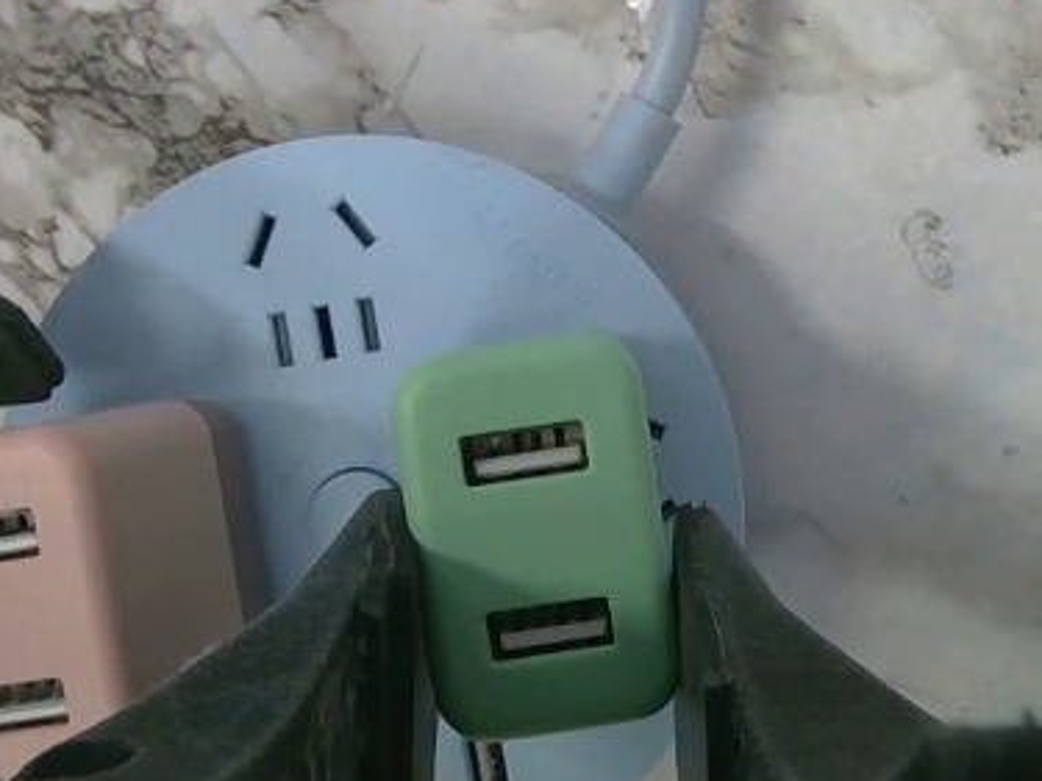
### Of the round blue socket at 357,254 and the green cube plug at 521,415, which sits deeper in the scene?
The round blue socket.

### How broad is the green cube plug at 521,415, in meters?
0.025 meters.

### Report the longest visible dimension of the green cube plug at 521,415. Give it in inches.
1.6 inches.

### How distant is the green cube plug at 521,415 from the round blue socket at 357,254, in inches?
2.3 inches.

